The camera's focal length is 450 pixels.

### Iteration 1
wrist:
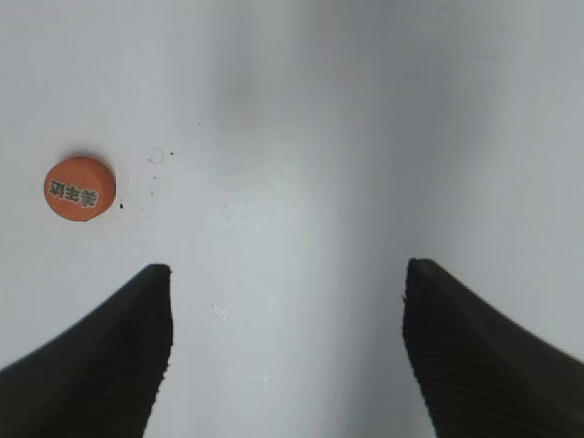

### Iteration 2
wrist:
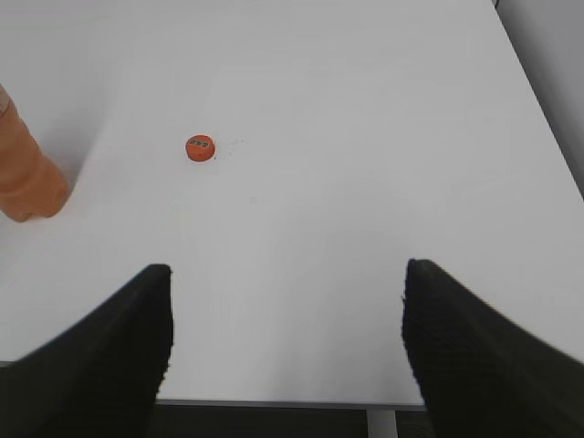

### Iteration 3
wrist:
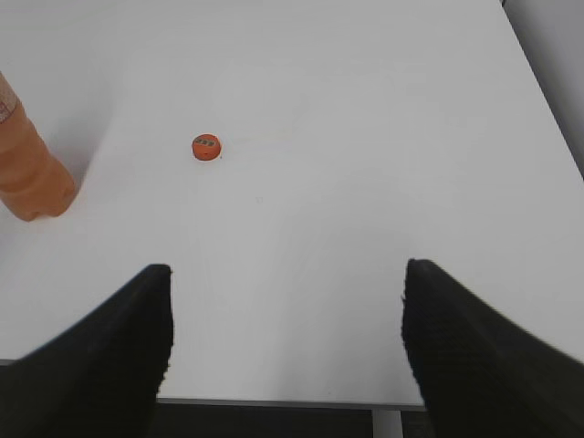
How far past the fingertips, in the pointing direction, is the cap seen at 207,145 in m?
0.358
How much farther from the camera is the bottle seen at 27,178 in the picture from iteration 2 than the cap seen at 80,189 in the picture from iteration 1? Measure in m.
0.214
